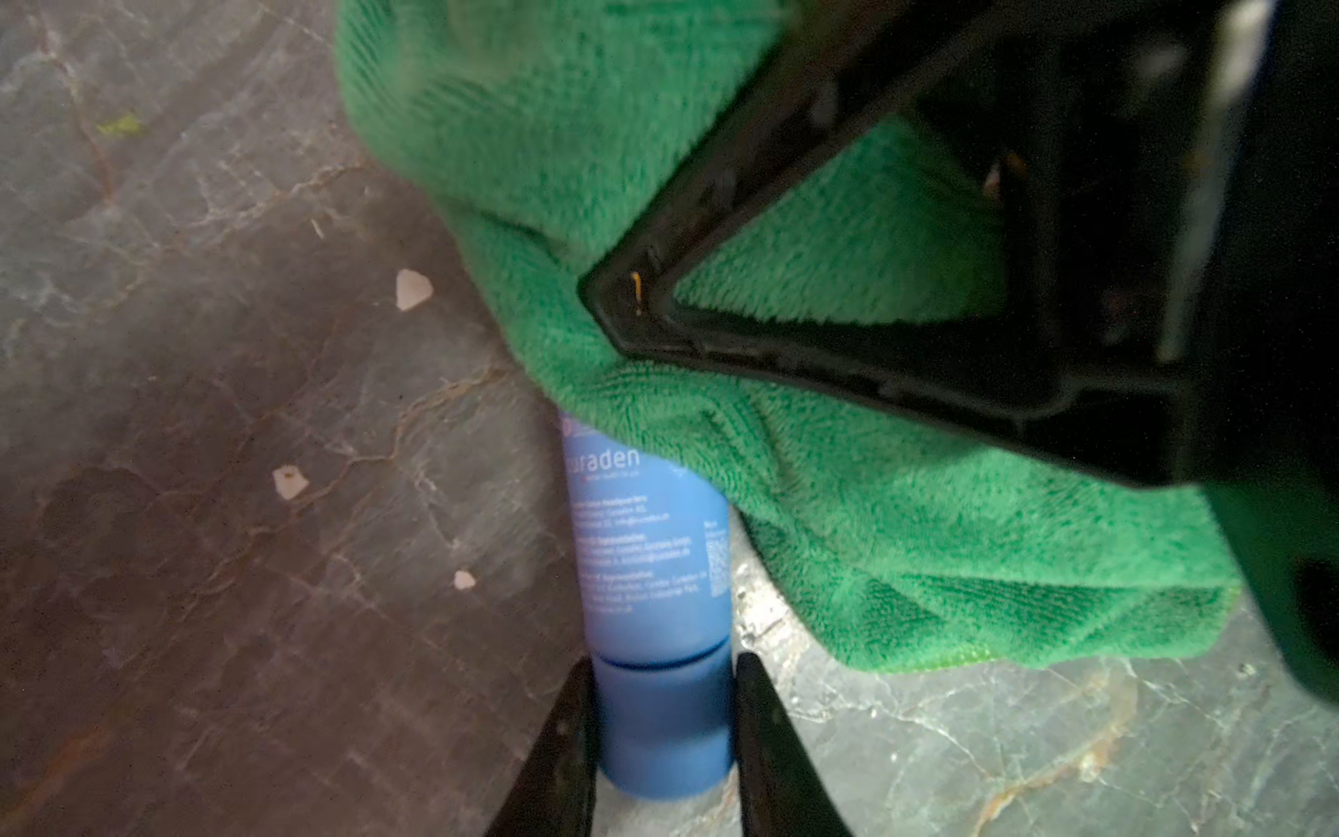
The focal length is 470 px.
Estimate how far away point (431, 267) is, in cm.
10.9
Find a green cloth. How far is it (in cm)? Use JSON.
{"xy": [941, 550], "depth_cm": 8.0}
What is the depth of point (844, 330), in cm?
6.8
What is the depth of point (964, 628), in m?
0.100
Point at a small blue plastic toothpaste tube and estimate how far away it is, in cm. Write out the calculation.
Pixel: (648, 513)
Opposite edges: (584, 610), (728, 593)
Size in the image = √((728 − 584)² + (610 − 593)²) = 145 px
Real size ≈ 2.7 cm
Depth = focal length × real size / size in the image = 470 × 2.7 / 145 = 8.8 cm
